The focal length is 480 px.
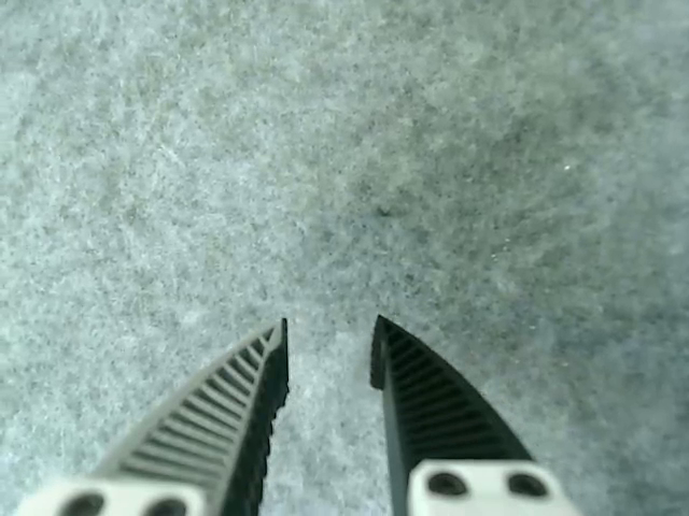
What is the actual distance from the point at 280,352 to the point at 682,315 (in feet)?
0.334

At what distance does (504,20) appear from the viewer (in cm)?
13.0

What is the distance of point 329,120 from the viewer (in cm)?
14.4

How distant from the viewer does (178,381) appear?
0.534 feet

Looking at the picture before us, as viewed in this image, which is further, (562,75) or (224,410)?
(562,75)

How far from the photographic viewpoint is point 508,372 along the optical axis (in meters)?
0.136

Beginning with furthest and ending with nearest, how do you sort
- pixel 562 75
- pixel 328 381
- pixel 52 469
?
pixel 52 469
pixel 328 381
pixel 562 75

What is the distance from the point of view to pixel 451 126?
0.444 feet

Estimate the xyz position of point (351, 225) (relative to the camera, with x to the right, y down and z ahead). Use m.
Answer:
(0.003, -0.010, 0.144)

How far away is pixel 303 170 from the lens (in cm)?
14.7

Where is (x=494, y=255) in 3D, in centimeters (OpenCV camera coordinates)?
(4.2, -0.1, 13.4)

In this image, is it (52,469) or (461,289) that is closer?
(461,289)

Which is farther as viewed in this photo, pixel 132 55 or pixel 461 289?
pixel 132 55

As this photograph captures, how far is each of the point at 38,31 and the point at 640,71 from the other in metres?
0.189

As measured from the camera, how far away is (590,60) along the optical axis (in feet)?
0.413

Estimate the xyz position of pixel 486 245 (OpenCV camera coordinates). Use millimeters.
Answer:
(40, -3, 135)

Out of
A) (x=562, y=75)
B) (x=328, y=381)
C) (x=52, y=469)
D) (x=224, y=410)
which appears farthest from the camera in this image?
(x=52, y=469)

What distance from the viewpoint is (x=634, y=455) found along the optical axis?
12.9 centimetres

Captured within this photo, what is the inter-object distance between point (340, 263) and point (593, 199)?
7.1cm

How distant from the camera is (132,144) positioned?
161mm

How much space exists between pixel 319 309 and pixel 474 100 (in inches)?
2.93

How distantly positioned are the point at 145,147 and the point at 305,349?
84 millimetres

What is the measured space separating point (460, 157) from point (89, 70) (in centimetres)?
12.6
